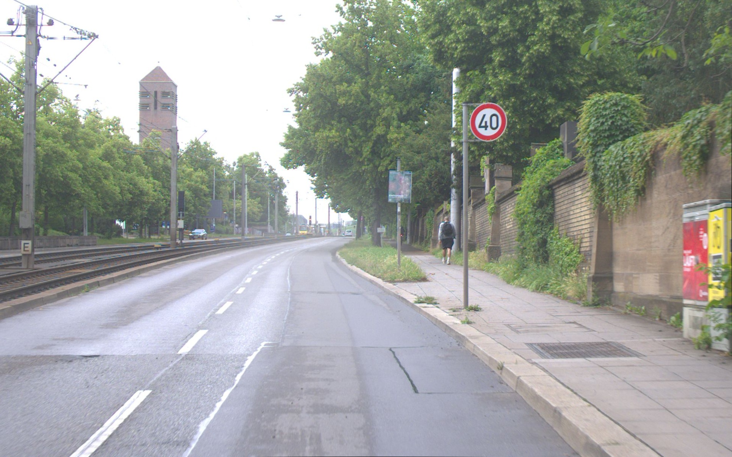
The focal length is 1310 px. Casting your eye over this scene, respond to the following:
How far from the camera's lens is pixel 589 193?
77.8 ft

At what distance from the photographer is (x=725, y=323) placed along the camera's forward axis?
40.4 ft

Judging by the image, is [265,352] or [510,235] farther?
[510,235]

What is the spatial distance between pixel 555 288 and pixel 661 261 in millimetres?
6897

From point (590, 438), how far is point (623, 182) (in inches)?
459

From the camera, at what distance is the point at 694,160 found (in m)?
15.6

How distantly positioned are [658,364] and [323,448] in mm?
4372

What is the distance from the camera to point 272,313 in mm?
19695

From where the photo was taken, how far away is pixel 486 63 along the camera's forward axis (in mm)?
43541

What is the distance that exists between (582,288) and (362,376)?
10509 millimetres

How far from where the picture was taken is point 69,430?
8.99 m

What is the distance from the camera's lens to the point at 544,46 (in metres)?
40.6

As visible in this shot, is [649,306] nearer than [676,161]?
No

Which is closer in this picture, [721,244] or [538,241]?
[721,244]

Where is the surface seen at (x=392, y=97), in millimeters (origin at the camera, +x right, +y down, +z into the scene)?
(1722, -7515, 78070)

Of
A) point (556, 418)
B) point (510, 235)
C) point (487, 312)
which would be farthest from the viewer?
point (510, 235)

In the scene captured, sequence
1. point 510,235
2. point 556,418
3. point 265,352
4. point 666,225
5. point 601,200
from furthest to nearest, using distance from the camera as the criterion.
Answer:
point 510,235 → point 601,200 → point 666,225 → point 265,352 → point 556,418

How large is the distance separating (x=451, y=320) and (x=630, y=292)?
349 cm

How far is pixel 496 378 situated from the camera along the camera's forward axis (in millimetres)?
11823

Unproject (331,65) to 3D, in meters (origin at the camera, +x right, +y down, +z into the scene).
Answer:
(-1.96, -9.55, 79.25)

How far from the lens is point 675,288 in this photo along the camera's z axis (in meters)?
16.8

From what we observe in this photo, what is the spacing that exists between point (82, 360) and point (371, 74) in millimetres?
67372

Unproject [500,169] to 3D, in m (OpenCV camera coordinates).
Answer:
(4.75, -1.89, 45.54)
